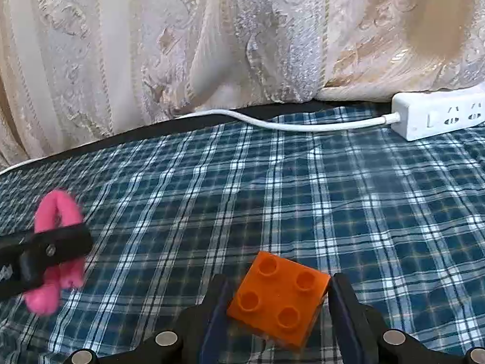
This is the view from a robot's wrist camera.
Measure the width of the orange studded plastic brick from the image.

3.1cm

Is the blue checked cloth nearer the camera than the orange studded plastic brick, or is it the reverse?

The orange studded plastic brick

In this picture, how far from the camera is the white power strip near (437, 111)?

26.9cm

